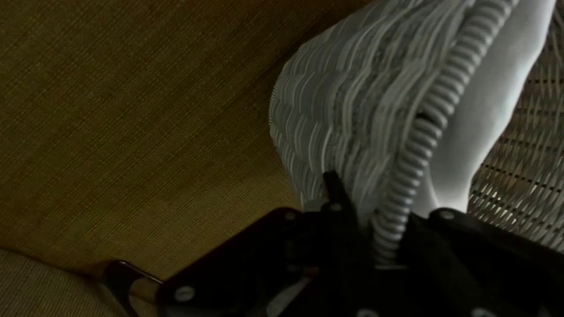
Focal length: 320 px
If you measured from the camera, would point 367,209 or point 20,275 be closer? point 367,209
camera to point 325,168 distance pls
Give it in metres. 0.167
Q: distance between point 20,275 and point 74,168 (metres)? 0.148
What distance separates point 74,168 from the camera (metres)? 0.387
